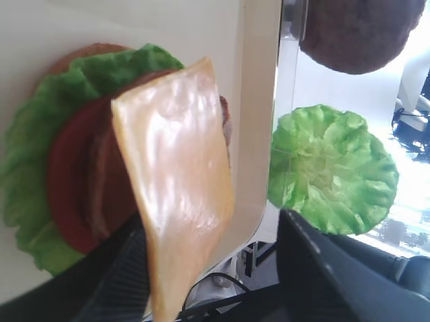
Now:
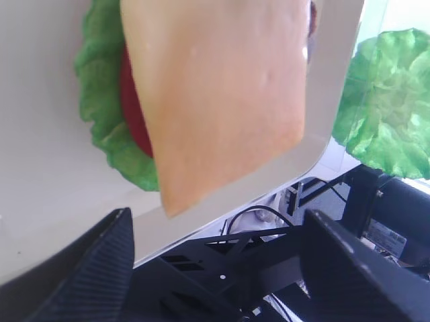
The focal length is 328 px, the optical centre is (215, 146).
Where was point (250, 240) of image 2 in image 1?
[206, 314]
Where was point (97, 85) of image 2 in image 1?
[22, 190]
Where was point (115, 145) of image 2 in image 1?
[43, 245]
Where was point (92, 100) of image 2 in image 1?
[17, 206]
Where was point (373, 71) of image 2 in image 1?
[295, 141]
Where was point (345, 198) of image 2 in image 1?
hidden
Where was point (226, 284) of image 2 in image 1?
out of view
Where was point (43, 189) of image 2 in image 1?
out of view
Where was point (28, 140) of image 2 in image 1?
out of view
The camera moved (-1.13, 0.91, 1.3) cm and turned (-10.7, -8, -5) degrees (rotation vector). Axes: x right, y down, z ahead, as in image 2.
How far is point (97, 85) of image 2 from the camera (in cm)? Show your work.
Match in image 1: (22, 190)
Lens distortion: small
Without the rotation = (22, 190) rotated by (10.7, 8, 5) degrees = (80, 114)
Parallax in y = 114 - 85 = 29 px
Pixels from centre = 114 - 146 = -32 px
Depth = (focal length * move down - pixels from centre * move ahead) / parallax = (328 * 0.91 - (-32) * 1.3) / 29 = (298.48 - (-41.6)) / 29 = 340.08 / 29 = 11.7 cm
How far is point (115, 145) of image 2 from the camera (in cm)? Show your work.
Match in image 1: (43, 245)
Lens distortion: small
Without the rotation = (43, 245) rotated by (10.7, 8, 5) degrees = (98, 165)
Parallax in y = 165 - 145 = 20 px
Pixels from centre = 165 - 146 = 19 px
Depth = (focal length * move down - pixels from centre * move ahead) / parallax = (328 * 0.91 - 19 * 1.3) / 20 = (298.48 - 24.7) / 20 = 273.78 / 20 = 13.7 cm
